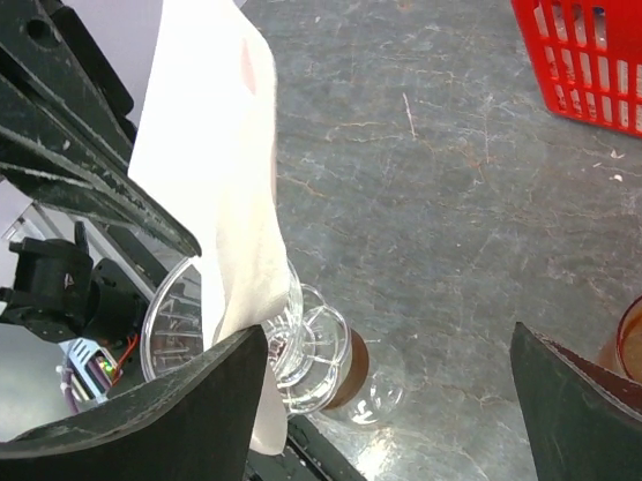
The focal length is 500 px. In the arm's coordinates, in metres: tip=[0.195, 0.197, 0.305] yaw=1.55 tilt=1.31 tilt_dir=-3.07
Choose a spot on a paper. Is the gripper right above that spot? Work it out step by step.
Paper: pixel (221, 201)
Spot straight below the gripper: (512, 432)
Error right in the picture: about -0.034 m
Error up in the picture: about 0.030 m
Picture right, in the arm's axes = (cos(yaw), sin(yaw)) = (cos(1.55), sin(1.55)) = (0.021, 1.000)
Picture up, in the arm's axes = (-sin(yaw), cos(yaw)) = (-1.000, 0.021)
Move = error right * picture right + error up * picture up = -0.034 * (0.021, 1.000) + 0.030 * (-1.000, 0.021) = (-0.031, -0.033) m
New position = tip + move = (0.195, 0.197) + (-0.031, -0.033) = (0.164, 0.164) m
Distance to move = sqrt((-0.031)^2 + (-0.033)^2) = 0.045 m
Lined up (within 0.02 m)? 0.045 >= 0.02, so no
